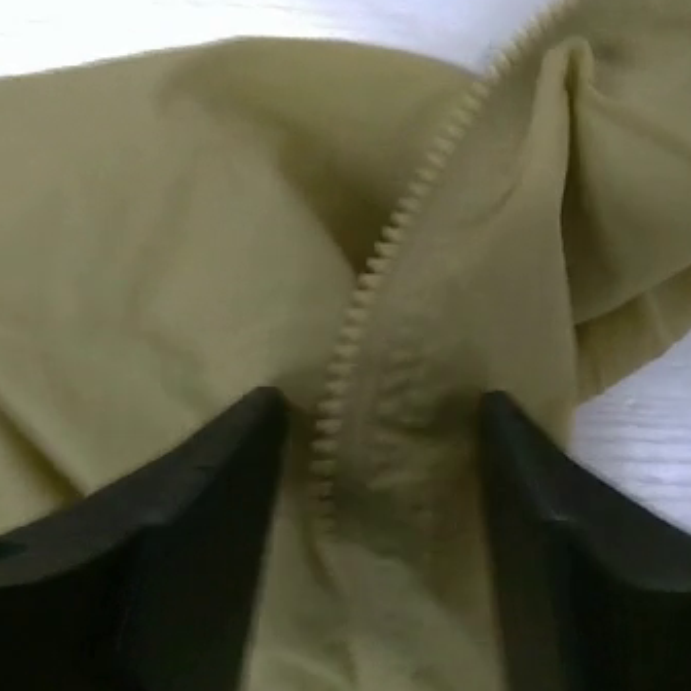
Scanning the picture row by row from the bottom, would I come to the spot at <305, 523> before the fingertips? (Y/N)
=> Y
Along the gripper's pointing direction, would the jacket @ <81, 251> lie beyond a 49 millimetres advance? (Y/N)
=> N
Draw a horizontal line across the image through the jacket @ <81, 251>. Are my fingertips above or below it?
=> below
